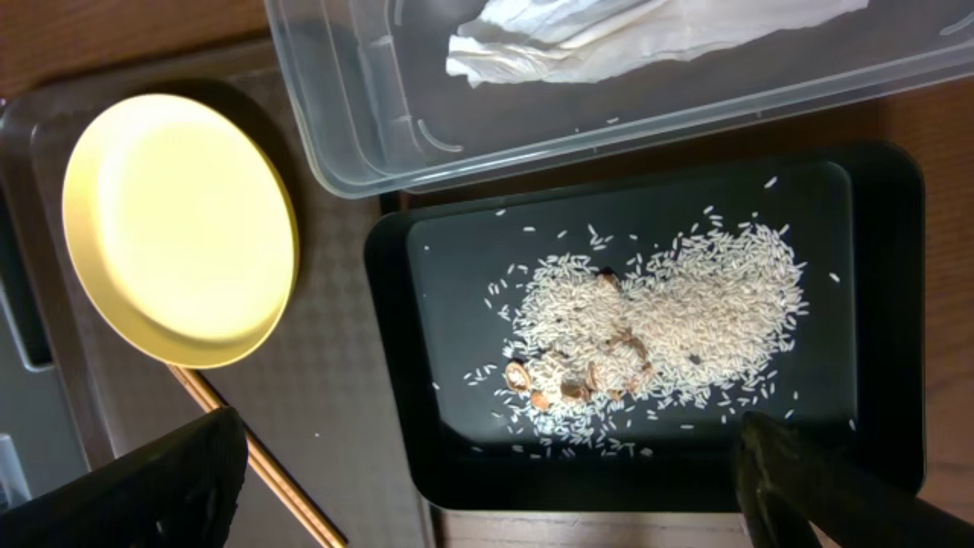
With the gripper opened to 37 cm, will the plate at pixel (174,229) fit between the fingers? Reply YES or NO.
YES
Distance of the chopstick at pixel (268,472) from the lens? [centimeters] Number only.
37.8
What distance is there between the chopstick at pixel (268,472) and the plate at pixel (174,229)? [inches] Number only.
7.7
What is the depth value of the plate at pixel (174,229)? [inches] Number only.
13.7
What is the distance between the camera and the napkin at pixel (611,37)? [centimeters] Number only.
24.4
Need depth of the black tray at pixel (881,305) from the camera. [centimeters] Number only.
25.2
